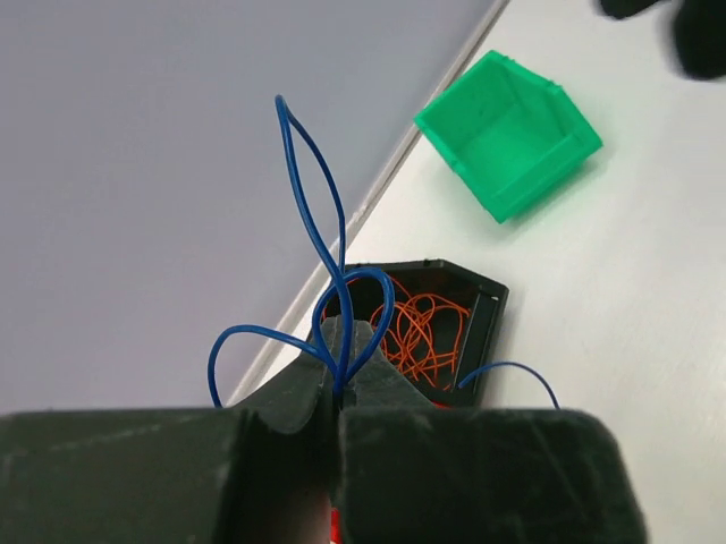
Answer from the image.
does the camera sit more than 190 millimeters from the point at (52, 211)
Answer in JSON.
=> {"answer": true}
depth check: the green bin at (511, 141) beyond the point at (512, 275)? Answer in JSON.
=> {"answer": true}
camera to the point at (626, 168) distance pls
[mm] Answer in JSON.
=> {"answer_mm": 411}
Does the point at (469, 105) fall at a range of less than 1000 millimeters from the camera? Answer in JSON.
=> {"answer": true}
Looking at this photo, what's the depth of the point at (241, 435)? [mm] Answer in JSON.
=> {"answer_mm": 38}
